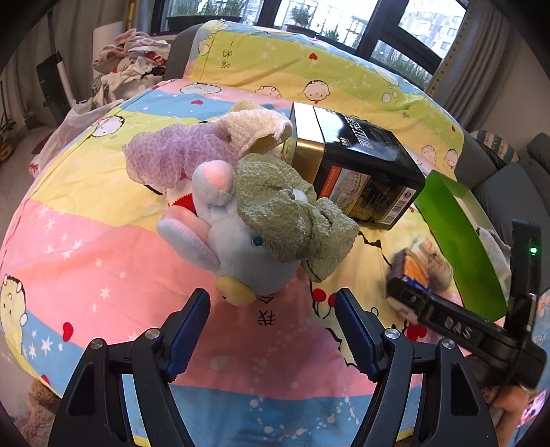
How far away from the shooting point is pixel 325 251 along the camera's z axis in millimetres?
112

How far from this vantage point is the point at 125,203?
0.588 feet

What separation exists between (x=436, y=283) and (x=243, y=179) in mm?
251

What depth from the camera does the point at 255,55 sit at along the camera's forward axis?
411 mm

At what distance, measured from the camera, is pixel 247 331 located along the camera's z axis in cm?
14.1

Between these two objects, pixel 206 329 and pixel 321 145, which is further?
pixel 321 145

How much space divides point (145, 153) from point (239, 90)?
409mm

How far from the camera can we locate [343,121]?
0.673 feet

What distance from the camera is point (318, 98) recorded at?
0.483 metres

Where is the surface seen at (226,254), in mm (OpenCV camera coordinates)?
(-29, 11, 127)

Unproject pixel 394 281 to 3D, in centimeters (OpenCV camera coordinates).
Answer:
(10.8, 4.0, 16.4)

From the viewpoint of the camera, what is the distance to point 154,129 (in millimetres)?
259

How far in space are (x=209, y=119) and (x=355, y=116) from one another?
0.408 metres

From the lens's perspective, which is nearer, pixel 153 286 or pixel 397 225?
pixel 153 286

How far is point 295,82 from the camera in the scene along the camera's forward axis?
460mm

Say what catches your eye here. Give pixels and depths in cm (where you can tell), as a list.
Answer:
- green cloth (296,213): 9.8 cm
- lilac mesh puff (165,158)
- green box (457,241)
- bed (86,241)
- grey plush toy (241,254): 12.5 cm
- cream towel (254,127): 13.4 cm

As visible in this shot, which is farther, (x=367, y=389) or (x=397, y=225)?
(x=397, y=225)

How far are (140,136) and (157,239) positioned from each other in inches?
3.61
